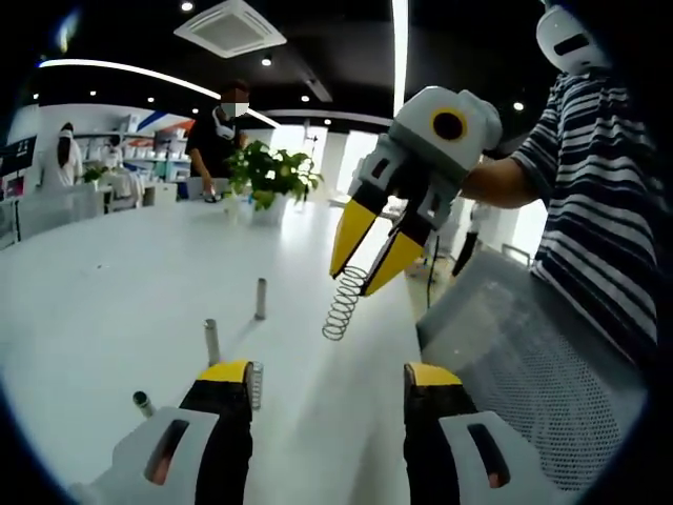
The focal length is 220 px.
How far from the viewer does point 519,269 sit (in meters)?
0.217

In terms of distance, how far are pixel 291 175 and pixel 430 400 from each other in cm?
83.5

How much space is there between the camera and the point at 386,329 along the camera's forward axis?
324 millimetres

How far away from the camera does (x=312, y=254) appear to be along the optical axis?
60.3 centimetres

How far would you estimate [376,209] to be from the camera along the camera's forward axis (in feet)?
0.451

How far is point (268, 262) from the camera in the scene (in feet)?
1.590

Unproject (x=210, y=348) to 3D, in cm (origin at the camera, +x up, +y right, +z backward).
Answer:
(-8.2, -11.5, -17.5)

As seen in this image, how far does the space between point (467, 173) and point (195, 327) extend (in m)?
0.335

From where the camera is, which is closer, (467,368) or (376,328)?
(467,368)

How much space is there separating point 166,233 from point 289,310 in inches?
20.13

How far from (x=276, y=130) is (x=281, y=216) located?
209.65 inches

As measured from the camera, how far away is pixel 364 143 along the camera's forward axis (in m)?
4.496

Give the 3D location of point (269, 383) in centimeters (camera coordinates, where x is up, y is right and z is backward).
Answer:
(-12.1, -6.3, -19.1)

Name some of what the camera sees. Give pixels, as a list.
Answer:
- linear light strip [400, 47]

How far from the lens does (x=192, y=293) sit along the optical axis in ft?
0.987

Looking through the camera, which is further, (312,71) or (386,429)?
(312,71)

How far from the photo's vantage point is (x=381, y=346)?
283 millimetres

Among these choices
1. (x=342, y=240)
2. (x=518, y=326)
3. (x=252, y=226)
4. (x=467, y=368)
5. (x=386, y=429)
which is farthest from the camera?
(x=252, y=226)
